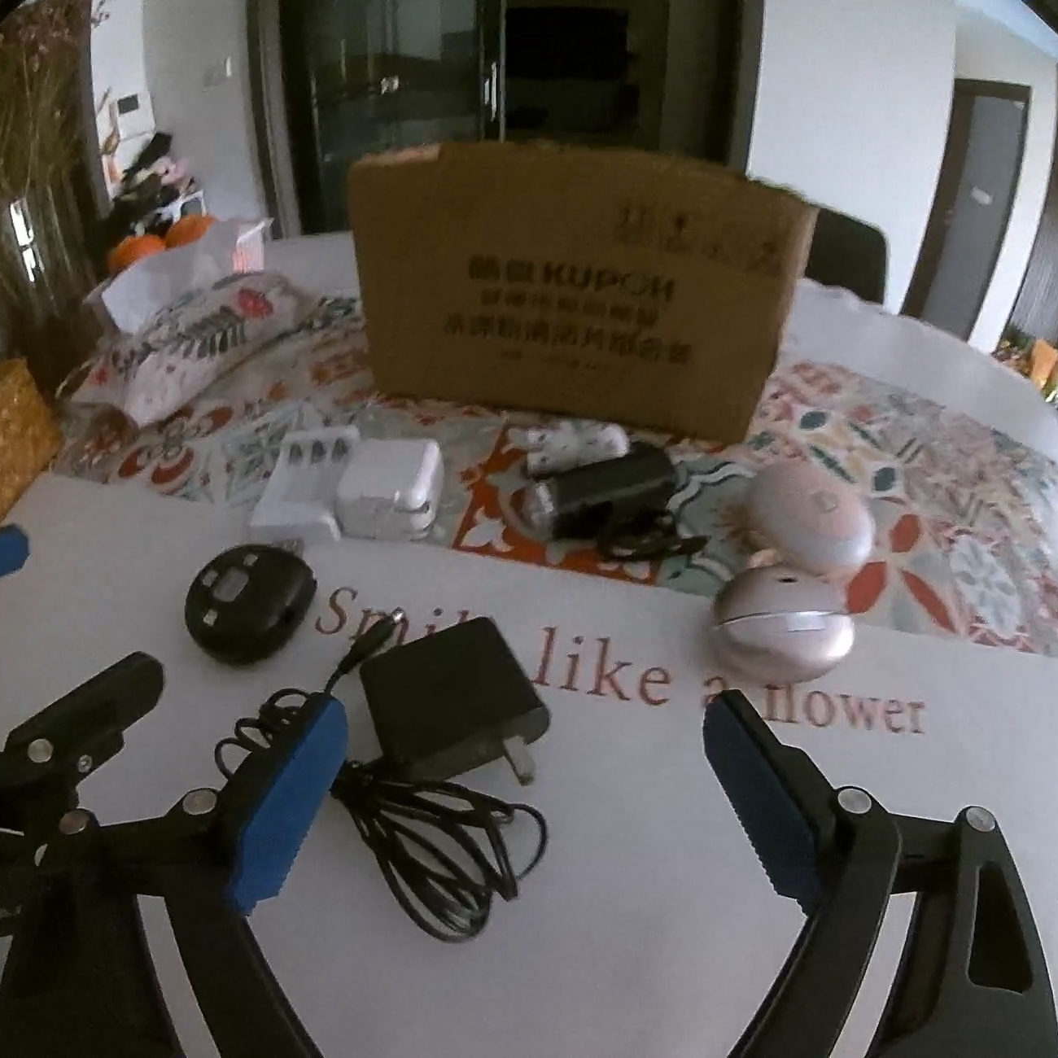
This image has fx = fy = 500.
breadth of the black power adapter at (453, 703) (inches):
2.0
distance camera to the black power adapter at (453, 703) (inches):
5.9
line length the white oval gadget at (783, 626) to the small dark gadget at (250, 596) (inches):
7.9
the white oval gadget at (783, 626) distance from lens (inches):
6.5
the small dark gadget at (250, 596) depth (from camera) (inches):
6.9
